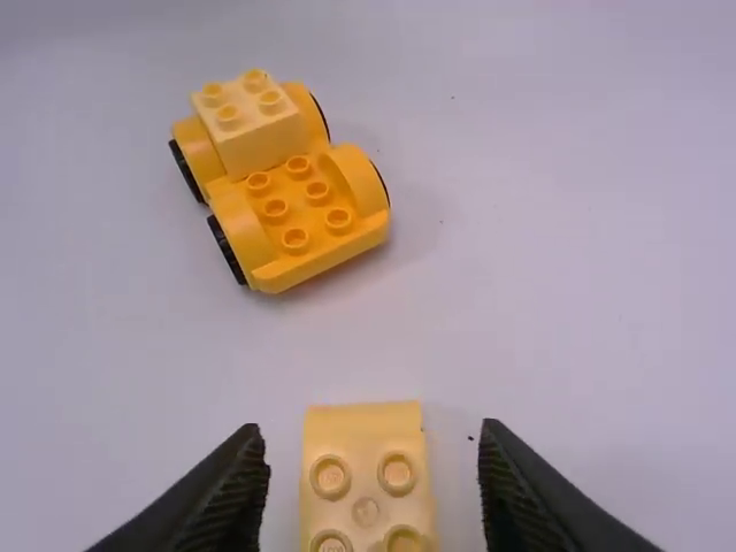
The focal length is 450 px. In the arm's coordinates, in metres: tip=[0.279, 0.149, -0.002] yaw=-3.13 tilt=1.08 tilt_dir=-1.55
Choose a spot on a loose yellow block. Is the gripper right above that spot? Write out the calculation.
Loose yellow block: at (366, 444)
Going straight down, the gripper lands at: (374, 464)
Offset right in the picture ≈ -0.002 m
Offset up in the picture ≈ 0.004 m
Picture right, in the arm's axes = (cos(yaw), sin(yaw)) = (cos(-3.13), sin(-3.13)) = (-1.000, -0.012)
Picture up, in the arm's axes = (-sin(yaw), cos(yaw)) = (0.012, -1.000)
Move = offset right * picture right + offset up * picture up = -0.002 * (-1.000, -0.012) + 0.004 * (0.012, -1.000) = (0.002, -0.004) m
New position = tip + move = (0.279, 0.149) + (0.002, -0.004) = (0.281, 0.145) m
Length of the move = sqrt(0.002^2 + (-0.004)^2) = 0.004 m
Lined up (within 0.02 m)? 0.004 < 0.02, so yes
